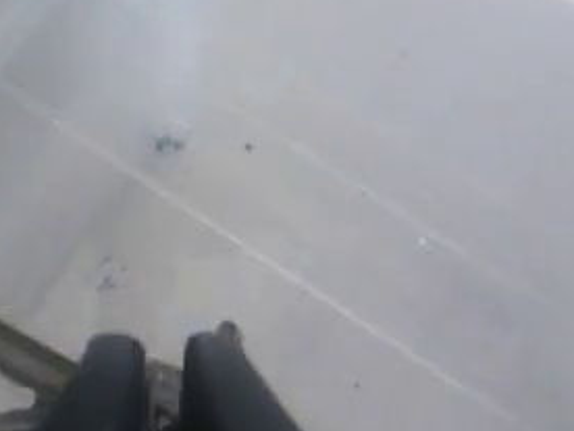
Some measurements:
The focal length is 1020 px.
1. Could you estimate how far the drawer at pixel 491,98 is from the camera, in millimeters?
307 mm
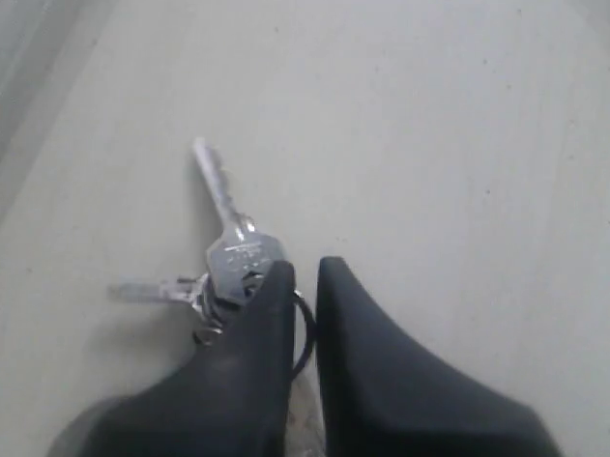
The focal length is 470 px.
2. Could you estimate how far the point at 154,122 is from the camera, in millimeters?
154 mm
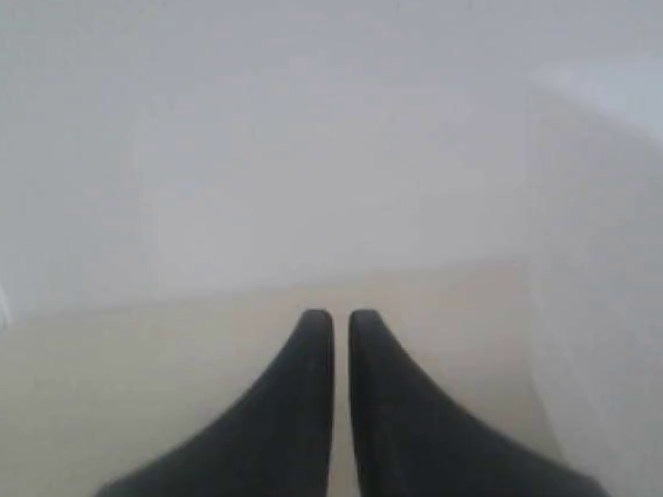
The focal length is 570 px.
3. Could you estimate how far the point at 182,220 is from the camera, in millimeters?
535 mm
